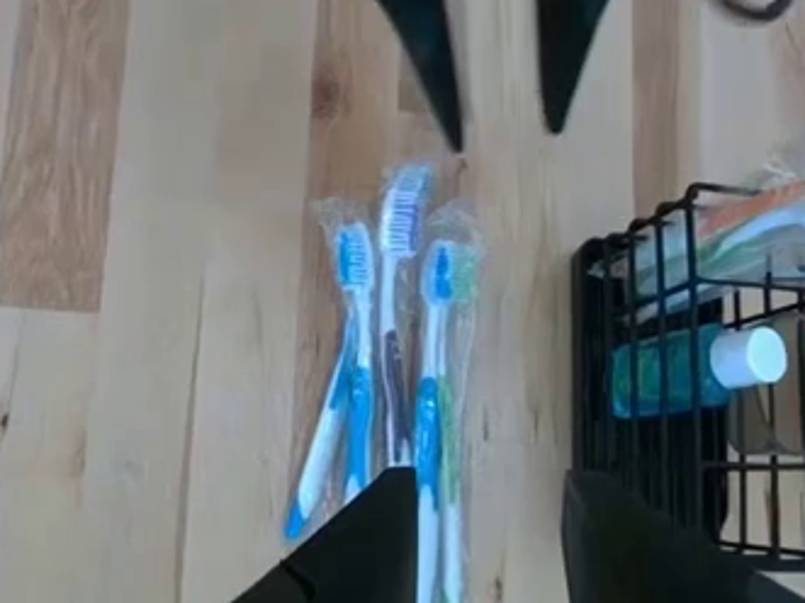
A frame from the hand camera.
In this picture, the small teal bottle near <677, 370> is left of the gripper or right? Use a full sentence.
Relative to my fingers, the small teal bottle near <677, 370> is on my right.
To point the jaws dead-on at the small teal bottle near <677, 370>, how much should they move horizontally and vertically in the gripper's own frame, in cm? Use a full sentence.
In the gripper's frame, pointing the fingers straight at the small teal bottle near <677, 370> calls for a shift of 10.2 centimetres to the right and 6.7 centimetres down.
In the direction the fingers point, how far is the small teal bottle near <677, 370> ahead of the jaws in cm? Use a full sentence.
Measured along the approach axis, the fingertips are short of the small teal bottle near <677, 370> by 22.4 centimetres.
